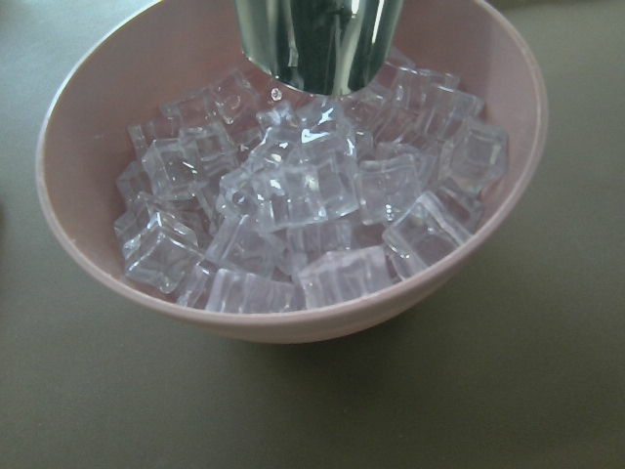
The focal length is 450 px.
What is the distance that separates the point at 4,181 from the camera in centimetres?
31.2

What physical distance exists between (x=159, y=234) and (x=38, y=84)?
0.268 meters

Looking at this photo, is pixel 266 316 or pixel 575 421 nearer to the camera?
pixel 266 316

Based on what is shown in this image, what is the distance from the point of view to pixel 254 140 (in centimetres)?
23.4

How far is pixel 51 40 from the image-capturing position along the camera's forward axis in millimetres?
394

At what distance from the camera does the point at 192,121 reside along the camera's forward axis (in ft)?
0.778

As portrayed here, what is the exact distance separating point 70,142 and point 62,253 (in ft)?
0.340

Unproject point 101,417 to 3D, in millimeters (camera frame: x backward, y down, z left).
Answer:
(-222, 88, 104)

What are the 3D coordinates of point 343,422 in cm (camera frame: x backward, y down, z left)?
(-20.9, 8.5, -1.4)

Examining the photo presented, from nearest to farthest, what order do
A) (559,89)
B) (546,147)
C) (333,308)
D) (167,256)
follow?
(333,308)
(167,256)
(546,147)
(559,89)

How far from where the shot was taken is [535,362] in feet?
0.700

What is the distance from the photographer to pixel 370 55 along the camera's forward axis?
0.176 meters

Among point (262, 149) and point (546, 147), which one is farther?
point (546, 147)

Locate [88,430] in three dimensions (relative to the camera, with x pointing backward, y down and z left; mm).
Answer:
(-219, 94, 109)

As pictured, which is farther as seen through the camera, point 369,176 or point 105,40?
point 105,40

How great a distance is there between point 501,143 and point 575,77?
6.66 inches

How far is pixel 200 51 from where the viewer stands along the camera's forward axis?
0.249 m

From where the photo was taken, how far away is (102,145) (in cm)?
21.8

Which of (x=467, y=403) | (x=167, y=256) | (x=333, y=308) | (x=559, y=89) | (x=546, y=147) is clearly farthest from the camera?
(x=559, y=89)

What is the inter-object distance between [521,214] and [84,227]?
0.222 metres

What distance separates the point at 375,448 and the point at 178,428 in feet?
0.304

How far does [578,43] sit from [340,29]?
250 millimetres

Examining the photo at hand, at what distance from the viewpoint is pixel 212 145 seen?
23.2cm
